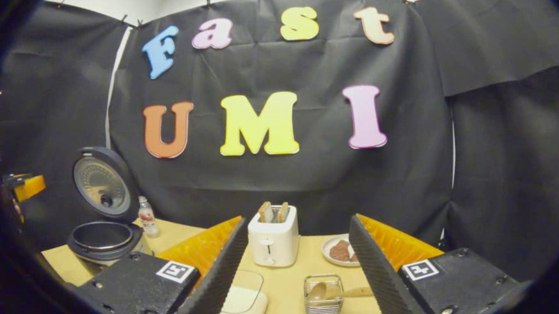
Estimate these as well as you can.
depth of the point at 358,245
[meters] 0.125
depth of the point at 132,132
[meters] 0.852
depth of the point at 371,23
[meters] 0.785
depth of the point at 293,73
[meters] 0.867
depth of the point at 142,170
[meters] 0.870
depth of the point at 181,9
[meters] 0.894
